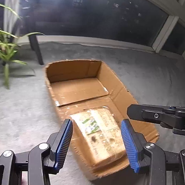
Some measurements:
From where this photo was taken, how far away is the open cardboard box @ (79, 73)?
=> 35.1 cm.
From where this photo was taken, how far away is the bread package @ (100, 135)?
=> 22.2 cm.
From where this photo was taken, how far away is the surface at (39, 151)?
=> 7.2 cm.
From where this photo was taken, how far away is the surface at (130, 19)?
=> 56.3 cm.
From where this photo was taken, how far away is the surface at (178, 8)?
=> 52.0 cm.
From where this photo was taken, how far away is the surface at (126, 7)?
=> 49.7 cm.
